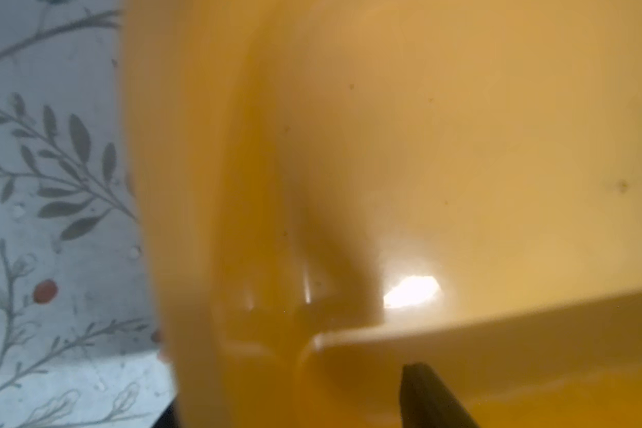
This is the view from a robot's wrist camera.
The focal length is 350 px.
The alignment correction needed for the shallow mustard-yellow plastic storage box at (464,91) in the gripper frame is 4.4cm to the right and 6.7cm up.
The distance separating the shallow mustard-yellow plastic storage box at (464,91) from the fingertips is 8.7cm.
